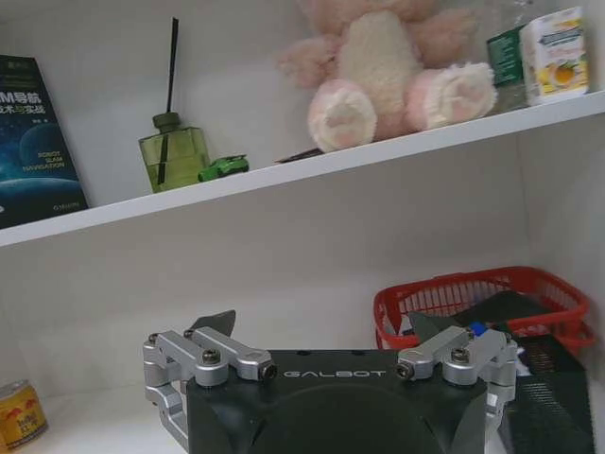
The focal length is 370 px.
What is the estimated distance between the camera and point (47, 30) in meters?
0.575

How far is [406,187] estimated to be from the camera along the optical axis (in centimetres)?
56.7

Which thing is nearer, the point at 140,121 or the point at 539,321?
the point at 539,321

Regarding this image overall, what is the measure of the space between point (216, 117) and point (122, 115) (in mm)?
156

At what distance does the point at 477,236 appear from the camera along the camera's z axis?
57.0 cm

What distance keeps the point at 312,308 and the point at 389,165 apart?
26.3 cm

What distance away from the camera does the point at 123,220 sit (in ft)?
2.068

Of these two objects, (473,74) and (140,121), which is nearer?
(473,74)

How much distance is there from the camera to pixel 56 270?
670 millimetres

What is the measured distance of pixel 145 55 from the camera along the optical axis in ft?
1.864

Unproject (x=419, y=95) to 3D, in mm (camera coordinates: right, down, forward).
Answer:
(120, -144, 387)

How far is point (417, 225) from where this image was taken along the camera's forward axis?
1.892 feet

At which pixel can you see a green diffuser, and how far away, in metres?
(175, 156), 0.563 metres

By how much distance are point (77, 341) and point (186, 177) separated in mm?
402

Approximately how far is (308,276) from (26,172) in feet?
1.488

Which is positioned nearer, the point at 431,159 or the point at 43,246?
the point at 431,159

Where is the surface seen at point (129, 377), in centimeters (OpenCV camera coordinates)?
(-33.0, 27.3, 69.9)

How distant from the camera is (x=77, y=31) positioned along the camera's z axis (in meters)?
0.571
